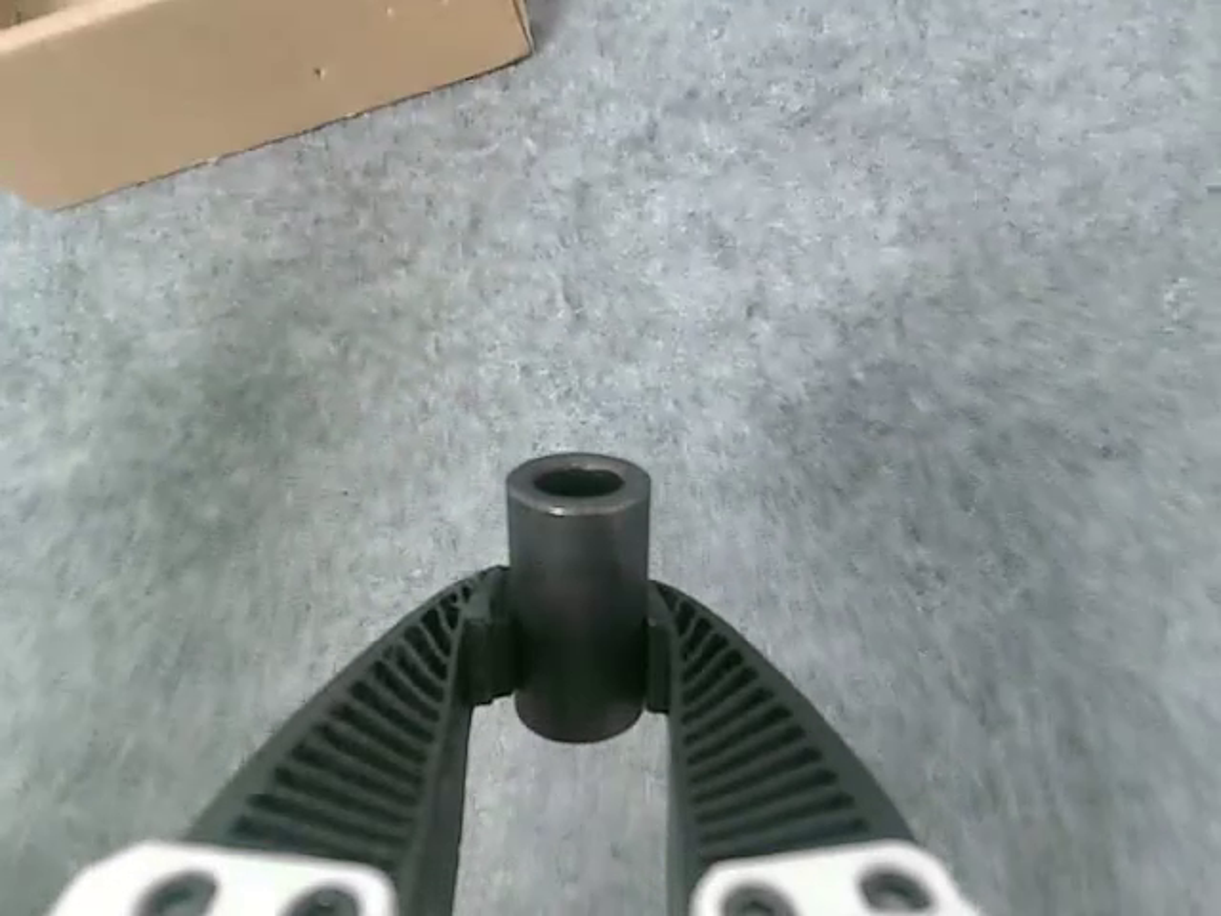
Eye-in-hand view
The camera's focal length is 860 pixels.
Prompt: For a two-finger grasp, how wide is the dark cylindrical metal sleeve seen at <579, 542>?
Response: approx. 2.0 cm

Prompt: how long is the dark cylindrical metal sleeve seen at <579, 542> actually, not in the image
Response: approx. 4.3 cm

